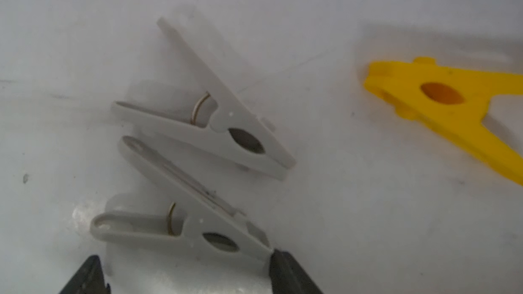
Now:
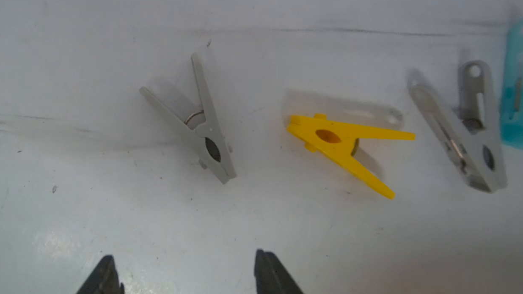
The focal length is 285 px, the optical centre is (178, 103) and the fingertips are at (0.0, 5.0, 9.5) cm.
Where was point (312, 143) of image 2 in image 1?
[412, 105]
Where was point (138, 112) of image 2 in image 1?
[135, 67]
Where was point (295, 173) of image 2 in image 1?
[378, 154]
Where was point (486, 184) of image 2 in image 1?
out of view
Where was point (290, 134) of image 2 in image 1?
[368, 93]
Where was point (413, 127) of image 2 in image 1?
out of view
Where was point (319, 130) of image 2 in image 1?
[427, 84]
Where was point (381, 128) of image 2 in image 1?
out of view
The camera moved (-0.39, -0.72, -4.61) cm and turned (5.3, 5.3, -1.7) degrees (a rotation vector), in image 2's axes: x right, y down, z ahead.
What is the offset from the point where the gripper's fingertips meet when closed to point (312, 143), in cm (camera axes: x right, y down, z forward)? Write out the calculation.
Match in image 1: (412, 105)
Lens distortion: small
With the camera's turn undone = (412, 105) rotated by (-5.3, -5.3, 1.7) degrees = (372, 137)
Shift in x = 372 - 312 = 60 px
Pixels from centre = 372 - 178 = 194 px
Depth = (focal length * move right - pixels from centre * move ahead) / shift = (285 * (-0.39) - 194 * (-4.61)) / 60 = (-111.15 - (-894.34)) / 60 = 783.19 / 60 = 13.1 cm
Right of the camera ~ 6.1 cm
Down from the camera ~ 1.7 cm
From the fingertips = (right, down, depth) - fingertips = (6.1, 1.7, 13.1) - (0.0, 5.0, 9.5) = (6.1, -3.3, 3.6) cm
Is that point where the fingertips would close? no
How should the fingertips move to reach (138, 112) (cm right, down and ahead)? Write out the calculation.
Match in image 1: (135, 67)
Lens distortion: small
With the camera's turn undone = (135, 67) rotated by (-5.3, -5.3, 1.7) degrees = (109, 91)
Shift in x = 109 - 138 = -29 px
Pixels from centre = 109 - 178 = -69 px
Depth = (focal length * move right - pixels from centre * move ahead) / shift = (285 * (-0.39) - (-69) * (-4.61)) / (-29) = (-111.15 - 318.09) / (-29) = -429.24 / (-29) = 14.8 cm
Right of the camera = (x - centre x) * depth / focal length = (138 - 178) * 14.8 / 285 = -2.1 cm
Down from the camera = (y - centre y) * depth / focal length = (112 - 103) * 14.8 / 285 = 0.5 cm
From the fingertips = (right, down, depth) - fingertips = (-2.1, 0.5, 14.8) - (0.0, 5.0, 9.5) = (-2.1, -4.5, 5.3) cm
Is that point where the fingertips would close? no
